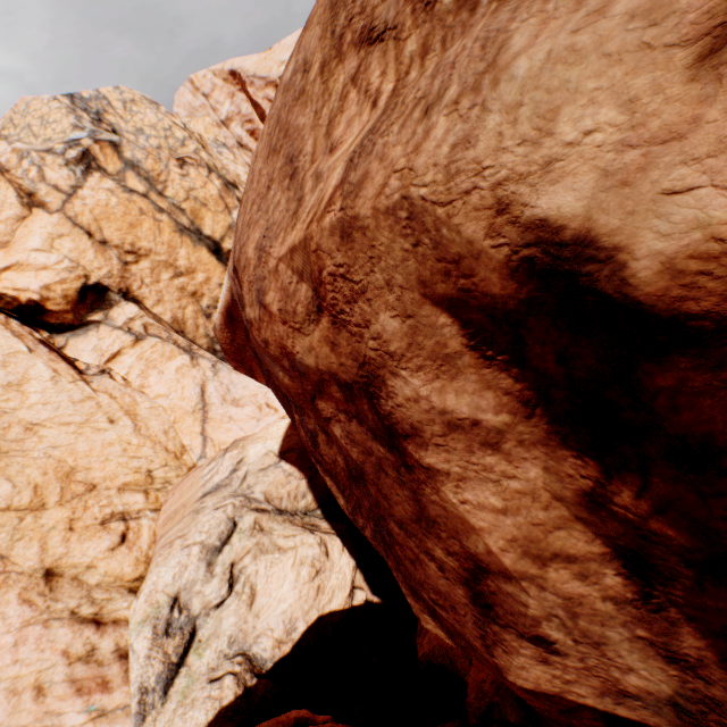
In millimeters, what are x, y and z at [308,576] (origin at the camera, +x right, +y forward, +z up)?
(-1731, 11422, -6693)

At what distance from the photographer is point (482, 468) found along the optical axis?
2.54 m

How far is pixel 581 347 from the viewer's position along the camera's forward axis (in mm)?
1732

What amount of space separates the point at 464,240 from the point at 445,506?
2.01 m

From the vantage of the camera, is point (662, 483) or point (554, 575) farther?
point (554, 575)

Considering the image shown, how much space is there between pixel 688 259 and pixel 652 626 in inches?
91.0

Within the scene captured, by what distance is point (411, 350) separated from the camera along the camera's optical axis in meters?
2.49

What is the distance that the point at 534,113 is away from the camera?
5.42 ft

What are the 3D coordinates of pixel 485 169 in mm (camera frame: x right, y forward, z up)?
(592, 1762, 939)

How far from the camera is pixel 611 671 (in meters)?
2.64

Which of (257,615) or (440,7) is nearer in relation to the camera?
(440,7)

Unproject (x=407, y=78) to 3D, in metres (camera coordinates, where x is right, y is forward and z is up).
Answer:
(0.32, 2.66, 2.09)

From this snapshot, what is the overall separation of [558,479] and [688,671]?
1.51 meters

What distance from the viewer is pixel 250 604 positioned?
1081 cm

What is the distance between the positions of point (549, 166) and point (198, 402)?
62.5 ft

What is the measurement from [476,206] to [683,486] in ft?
5.42

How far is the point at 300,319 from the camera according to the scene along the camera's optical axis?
10.7 ft

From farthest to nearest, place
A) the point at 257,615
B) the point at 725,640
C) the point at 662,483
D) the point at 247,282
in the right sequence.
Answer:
the point at 257,615, the point at 247,282, the point at 725,640, the point at 662,483

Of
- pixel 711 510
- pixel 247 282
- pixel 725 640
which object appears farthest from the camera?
pixel 247 282

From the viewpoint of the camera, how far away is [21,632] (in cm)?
978

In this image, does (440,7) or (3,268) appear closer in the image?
(440,7)

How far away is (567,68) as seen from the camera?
154 cm

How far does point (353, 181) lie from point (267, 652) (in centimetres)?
1271
